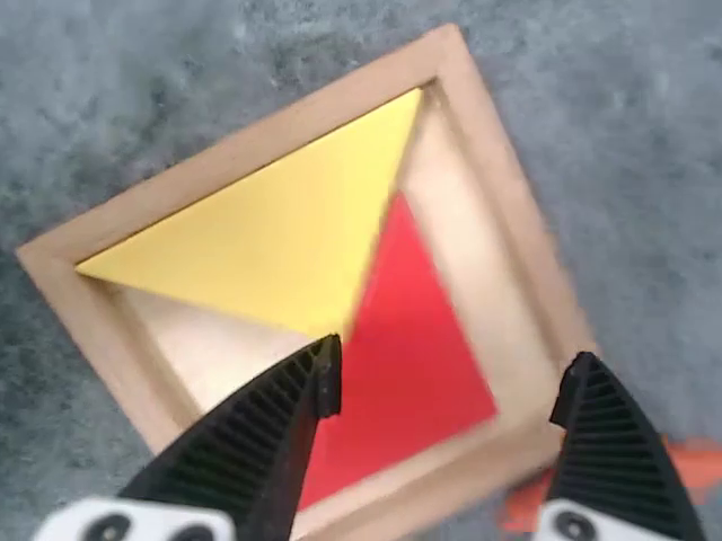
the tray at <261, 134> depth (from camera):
13.5 cm
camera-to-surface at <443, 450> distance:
15.9 cm
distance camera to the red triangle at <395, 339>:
15.1 cm
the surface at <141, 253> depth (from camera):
13.7 cm
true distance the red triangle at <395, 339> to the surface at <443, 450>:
3.9 cm
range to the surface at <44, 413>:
14.8 cm
